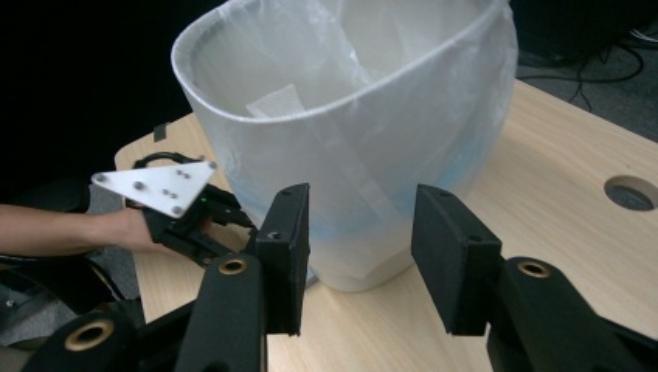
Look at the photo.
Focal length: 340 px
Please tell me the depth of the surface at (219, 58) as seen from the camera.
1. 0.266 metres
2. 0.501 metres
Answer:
1
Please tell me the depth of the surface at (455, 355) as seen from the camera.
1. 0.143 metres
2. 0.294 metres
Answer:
2
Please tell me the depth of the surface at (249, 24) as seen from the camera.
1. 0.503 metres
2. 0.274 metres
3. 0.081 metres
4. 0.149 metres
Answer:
2
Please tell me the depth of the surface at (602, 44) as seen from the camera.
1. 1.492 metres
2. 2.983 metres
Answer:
1
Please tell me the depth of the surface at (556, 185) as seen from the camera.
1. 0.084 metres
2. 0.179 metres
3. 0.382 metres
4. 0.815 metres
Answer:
3
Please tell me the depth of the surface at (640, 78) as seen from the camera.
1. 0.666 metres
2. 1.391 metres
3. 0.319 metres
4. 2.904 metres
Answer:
2
